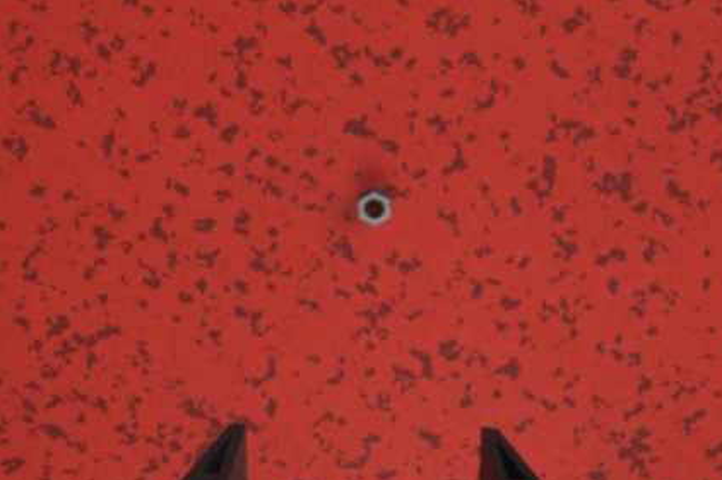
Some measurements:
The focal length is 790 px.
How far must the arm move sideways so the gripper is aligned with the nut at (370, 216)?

About 2 mm right.

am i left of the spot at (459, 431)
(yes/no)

Yes.

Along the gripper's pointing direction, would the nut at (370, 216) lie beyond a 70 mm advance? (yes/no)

Yes.

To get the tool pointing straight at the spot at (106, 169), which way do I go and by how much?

Roughly 82 mm left and 15 mm up.

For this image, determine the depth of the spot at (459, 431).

Depth: 268 mm.

